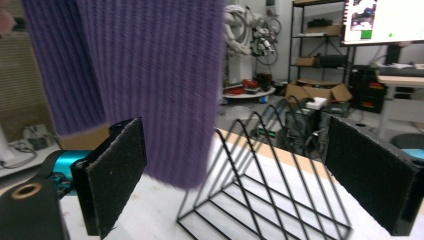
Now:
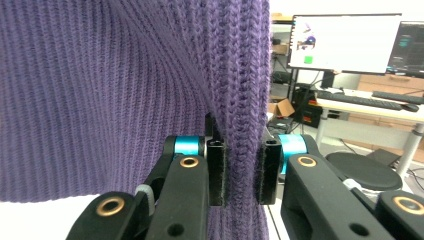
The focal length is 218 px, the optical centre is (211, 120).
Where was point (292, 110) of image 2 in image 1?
[349, 95]
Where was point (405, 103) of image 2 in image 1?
out of view
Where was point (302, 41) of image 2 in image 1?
[358, 13]
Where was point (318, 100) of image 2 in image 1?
[380, 77]
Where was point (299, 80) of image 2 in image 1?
[357, 61]
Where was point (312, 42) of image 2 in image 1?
[370, 14]
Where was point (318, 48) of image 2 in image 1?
[378, 19]
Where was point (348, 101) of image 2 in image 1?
[421, 75]
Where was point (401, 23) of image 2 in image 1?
out of view
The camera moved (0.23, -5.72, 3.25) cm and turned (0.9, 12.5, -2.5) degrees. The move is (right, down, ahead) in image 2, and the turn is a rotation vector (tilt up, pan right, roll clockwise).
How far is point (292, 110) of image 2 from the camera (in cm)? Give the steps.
Same point in image 1: (349, 95)
Lens distortion: small
With the camera's turn undone = (349, 95) rotated by (-0.9, -12.5, 2.5) degrees = (290, 105)
Shift in y = 105 - 110 = -5 px, too small to triangulate
Depth by eye ~ 271.7 cm
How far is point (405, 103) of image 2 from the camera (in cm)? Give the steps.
Same point in image 1: out of view, so can't triangulate
Depth by eye ~ 128.0 cm
